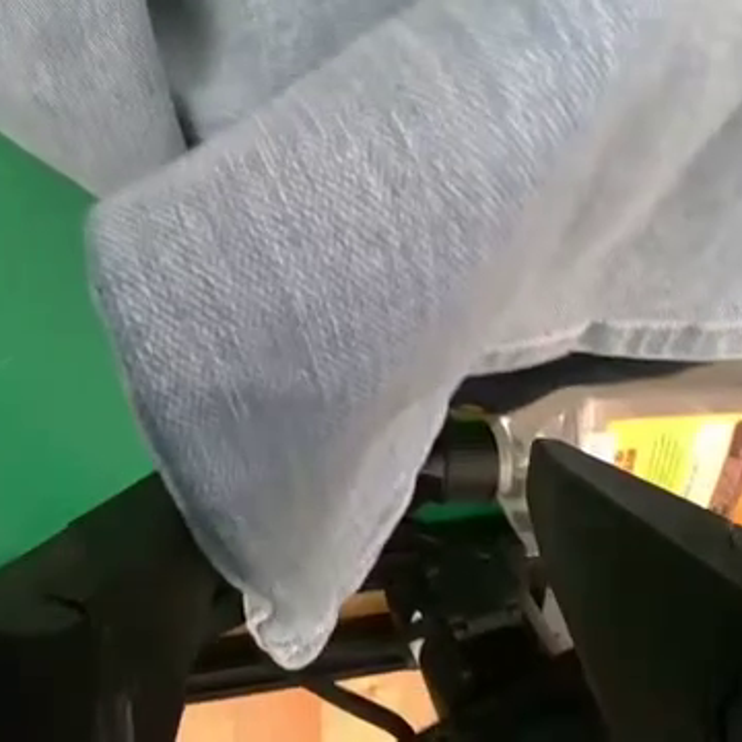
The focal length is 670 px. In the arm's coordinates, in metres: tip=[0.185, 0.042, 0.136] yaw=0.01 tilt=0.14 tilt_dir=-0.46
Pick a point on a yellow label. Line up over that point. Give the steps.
Yellow label: at (730, 446)
Where the gripper would land: (297, 262)
Gap right in the image ≈ 0.160 m
Gap up in the image ≈ -0.067 m
Image right, in the arm's axes = (cos(yaw), sin(yaw)) = (cos(0.01), sin(0.01)) = (1.000, 0.010)
Image up, in the arm's axes = (-sin(yaw), cos(yaw)) = (-0.010, 1.000)
Move = gap right × image right + gap up × image up = 0.160 × (1.000, 0.010) + (-0.067) × (-0.010, 1.000) = (0.161, -0.065) m
New position = tip + move = (0.185, 0.042) + (0.161, -0.065) = (0.346, -0.023) m
Distance to move = √(0.161² + (-0.065)²) = 0.174 m
Lined up to begin with (within 0.02 m)? 0.174 ≥ 0.02, so no
